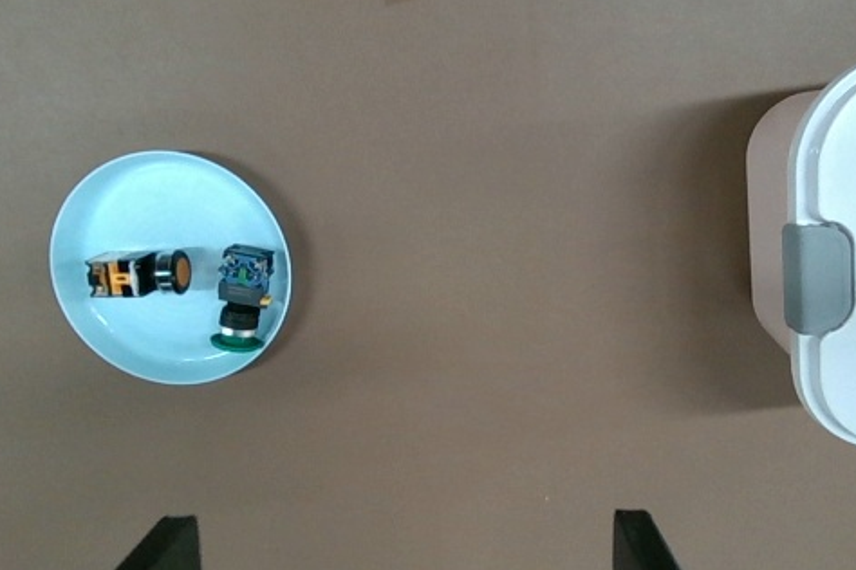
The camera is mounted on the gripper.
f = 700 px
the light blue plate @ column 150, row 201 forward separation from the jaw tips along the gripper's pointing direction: 37.9 cm
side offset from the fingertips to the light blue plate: Left: 22.4 cm
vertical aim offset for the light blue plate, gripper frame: Up: 7.6 cm
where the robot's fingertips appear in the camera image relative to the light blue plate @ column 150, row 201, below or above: Below
